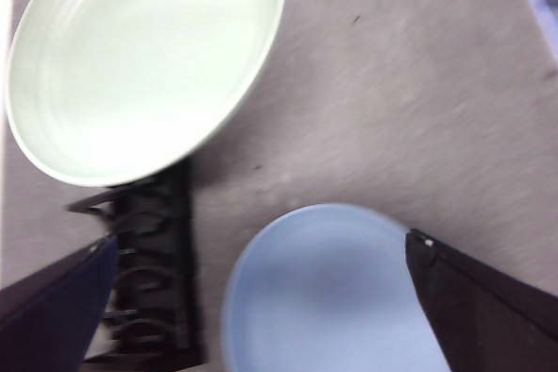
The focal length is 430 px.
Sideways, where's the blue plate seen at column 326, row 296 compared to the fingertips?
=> 5.1 cm right.
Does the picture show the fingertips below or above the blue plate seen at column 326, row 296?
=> Above.
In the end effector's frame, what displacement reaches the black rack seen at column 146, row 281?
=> 11.8 cm left, 19.7 cm down, 25.0 cm forward.
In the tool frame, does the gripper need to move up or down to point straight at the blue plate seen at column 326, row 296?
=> Down.
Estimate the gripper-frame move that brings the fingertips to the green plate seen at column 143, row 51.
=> 9.2 cm left, 3.4 cm up, 22.3 cm forward.
